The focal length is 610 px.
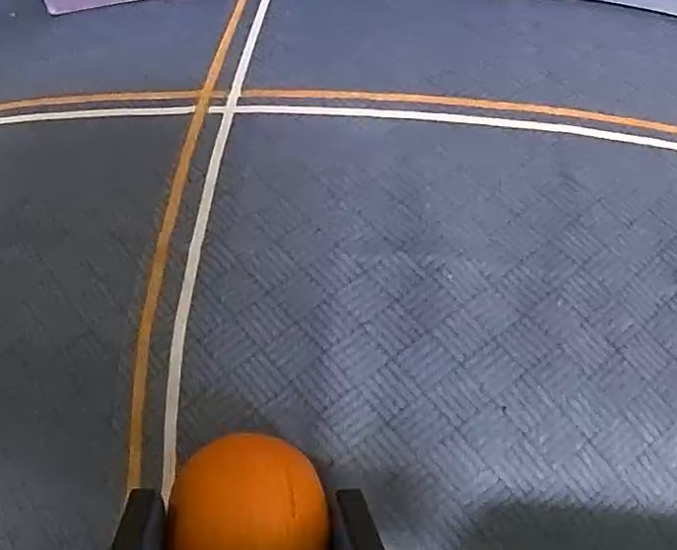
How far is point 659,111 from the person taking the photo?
17.6 centimetres

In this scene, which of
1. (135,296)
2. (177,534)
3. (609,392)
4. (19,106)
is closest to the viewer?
(177,534)

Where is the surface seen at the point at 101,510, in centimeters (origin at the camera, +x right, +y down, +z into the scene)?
(-5.7, 5.7, 13.0)

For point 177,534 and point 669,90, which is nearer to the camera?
point 177,534

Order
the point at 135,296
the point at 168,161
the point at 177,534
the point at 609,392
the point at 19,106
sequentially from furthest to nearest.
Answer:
1. the point at 19,106
2. the point at 168,161
3. the point at 135,296
4. the point at 609,392
5. the point at 177,534

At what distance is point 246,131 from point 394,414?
0.096 m

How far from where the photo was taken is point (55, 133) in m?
0.190

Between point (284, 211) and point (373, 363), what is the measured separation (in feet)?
0.163

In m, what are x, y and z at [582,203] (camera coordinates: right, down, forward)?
(0.068, -0.021, 0.159)

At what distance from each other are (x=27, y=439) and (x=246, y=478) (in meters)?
0.076

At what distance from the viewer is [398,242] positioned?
0.157 metres

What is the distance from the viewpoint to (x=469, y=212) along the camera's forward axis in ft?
0.524

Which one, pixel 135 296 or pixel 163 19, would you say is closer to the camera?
pixel 135 296

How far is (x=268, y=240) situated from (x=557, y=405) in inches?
3.32

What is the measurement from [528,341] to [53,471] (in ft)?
0.403

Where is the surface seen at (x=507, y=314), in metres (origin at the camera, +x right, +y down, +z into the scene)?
(0.042, 0.009, 0.145)

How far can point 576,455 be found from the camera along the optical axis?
0.417 ft

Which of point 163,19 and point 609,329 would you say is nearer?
point 609,329

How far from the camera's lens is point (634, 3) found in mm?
202

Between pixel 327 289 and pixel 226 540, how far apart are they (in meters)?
0.073

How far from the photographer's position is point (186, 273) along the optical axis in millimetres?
157

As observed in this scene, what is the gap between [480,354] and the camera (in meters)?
0.141

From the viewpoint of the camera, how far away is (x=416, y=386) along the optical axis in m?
0.138
